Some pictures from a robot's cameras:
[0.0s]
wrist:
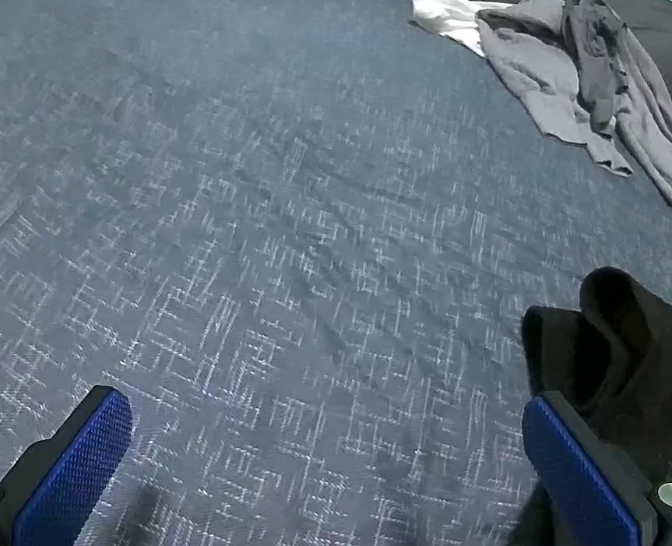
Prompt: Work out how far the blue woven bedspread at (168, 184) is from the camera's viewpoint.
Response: 27.0 centimeters

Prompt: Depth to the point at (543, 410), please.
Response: 10.4 centimeters

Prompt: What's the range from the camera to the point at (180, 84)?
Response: 34.2 centimeters

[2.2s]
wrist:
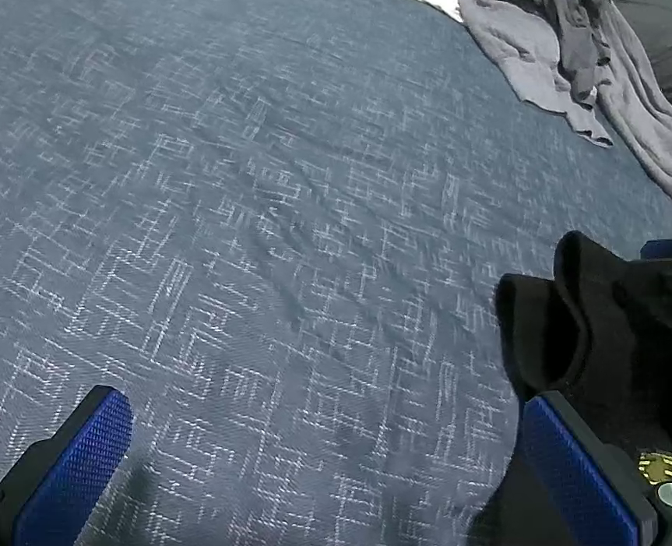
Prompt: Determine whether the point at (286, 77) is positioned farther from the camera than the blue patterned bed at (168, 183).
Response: yes

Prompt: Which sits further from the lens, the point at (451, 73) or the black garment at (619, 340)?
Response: the point at (451, 73)

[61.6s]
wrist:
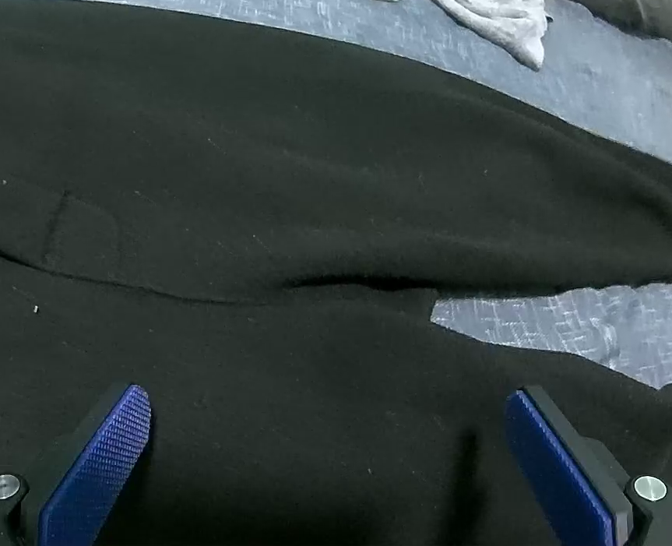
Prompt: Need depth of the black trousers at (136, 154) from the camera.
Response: 18.1 centimeters

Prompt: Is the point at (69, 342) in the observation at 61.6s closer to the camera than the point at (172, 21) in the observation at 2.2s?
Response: yes

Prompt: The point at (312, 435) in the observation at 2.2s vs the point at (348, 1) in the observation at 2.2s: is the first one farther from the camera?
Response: no

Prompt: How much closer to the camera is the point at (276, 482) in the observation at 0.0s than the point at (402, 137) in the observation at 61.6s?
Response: 6.6 centimeters

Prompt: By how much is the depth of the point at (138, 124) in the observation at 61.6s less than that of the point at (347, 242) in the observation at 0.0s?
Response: 9.3 centimeters

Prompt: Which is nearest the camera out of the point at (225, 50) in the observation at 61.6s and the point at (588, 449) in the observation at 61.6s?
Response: the point at (588, 449) in the observation at 61.6s

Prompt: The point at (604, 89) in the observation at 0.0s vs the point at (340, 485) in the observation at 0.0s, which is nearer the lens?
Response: the point at (340, 485) in the observation at 0.0s

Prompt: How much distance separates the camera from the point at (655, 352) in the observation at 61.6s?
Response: 25.5 centimeters

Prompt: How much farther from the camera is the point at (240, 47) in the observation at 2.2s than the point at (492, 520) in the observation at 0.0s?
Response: 14.3 centimeters

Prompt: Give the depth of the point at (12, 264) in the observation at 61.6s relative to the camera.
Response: 13.3 centimeters

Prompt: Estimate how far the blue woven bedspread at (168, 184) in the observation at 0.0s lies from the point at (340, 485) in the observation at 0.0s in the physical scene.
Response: 19.2 centimeters

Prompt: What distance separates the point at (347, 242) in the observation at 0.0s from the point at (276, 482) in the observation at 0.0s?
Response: 14.7 centimeters

